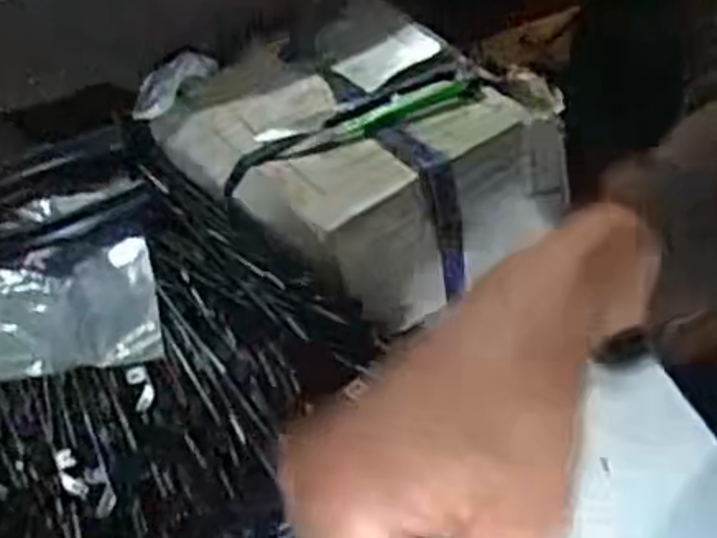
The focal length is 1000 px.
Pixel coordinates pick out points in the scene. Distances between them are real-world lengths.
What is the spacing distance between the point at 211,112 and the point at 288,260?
112 millimetres

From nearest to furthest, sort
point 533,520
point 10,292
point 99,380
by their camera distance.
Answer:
point 533,520, point 99,380, point 10,292

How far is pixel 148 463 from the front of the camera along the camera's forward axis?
362mm

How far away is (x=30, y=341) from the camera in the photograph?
395 millimetres

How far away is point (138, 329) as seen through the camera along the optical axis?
0.40 m

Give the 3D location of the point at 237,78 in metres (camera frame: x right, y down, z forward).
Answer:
(-0.059, -0.093, 0.492)

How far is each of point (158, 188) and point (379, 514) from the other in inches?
9.76

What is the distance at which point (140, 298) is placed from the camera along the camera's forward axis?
416 mm

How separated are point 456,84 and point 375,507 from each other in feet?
0.82

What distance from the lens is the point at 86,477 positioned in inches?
14.02

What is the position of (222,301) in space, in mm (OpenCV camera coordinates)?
(-55, 13, 411)

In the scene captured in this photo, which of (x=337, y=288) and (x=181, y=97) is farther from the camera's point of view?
(x=181, y=97)

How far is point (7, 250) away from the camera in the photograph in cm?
44.1

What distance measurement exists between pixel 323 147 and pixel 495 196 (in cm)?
8.0

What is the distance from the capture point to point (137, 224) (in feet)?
1.46

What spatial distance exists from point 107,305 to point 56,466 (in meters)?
0.08

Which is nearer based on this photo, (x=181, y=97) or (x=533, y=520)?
(x=533, y=520)

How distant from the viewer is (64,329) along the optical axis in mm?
401

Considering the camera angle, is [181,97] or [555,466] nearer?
[555,466]

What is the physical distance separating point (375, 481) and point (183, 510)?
129 mm

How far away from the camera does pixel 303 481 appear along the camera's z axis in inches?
10.40

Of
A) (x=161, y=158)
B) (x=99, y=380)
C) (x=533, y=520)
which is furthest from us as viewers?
(x=161, y=158)

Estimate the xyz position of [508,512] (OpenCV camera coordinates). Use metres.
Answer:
(0.038, 0.061, 0.248)
